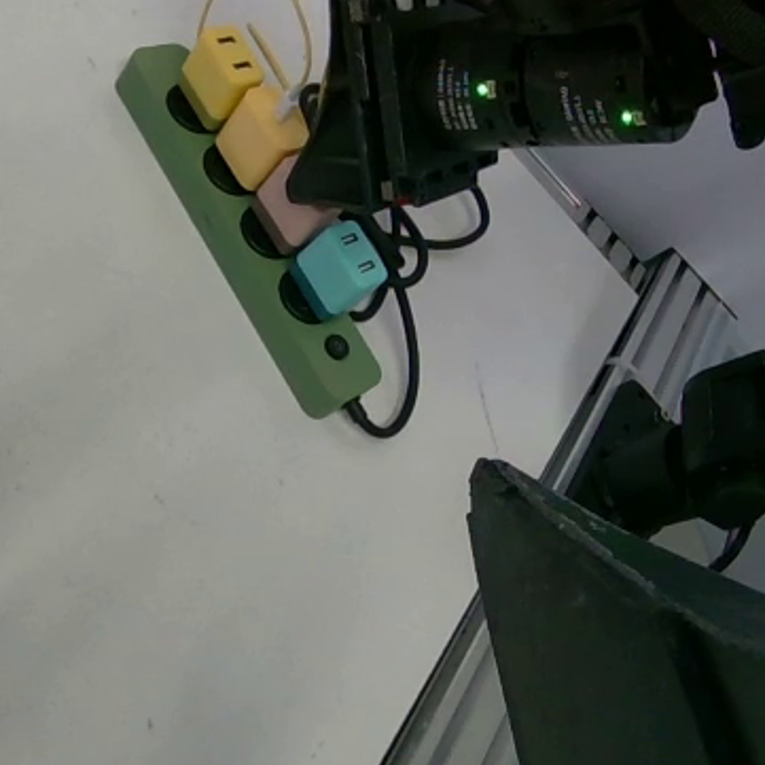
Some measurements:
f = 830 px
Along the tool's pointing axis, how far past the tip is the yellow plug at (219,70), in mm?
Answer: 354 millimetres from the fingertips.
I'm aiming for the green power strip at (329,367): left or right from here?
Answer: It's right for the green power strip at (329,367).
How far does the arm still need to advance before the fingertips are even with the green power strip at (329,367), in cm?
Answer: 23.2 centimetres ahead.
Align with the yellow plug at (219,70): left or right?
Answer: From what I can see, left.
